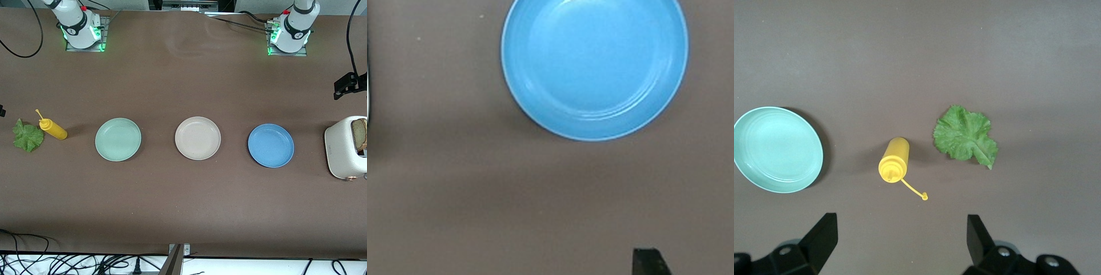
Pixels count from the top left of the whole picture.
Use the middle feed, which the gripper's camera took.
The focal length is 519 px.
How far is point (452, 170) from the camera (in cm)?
59.0
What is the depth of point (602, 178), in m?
0.59
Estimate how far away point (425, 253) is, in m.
0.60
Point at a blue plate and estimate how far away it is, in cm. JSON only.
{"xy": [594, 47], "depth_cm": 56.8}
